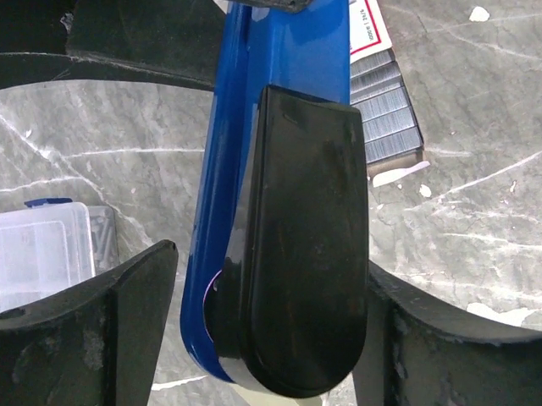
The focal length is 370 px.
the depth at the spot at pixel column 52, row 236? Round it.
11 in
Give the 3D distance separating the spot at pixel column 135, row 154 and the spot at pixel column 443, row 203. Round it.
9 in
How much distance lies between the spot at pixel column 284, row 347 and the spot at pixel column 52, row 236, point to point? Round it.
11 in
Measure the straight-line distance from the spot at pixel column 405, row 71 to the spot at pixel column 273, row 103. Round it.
7 in
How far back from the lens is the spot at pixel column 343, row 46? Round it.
4 in
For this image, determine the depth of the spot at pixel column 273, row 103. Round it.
3 in
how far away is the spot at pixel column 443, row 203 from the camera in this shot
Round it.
9 in
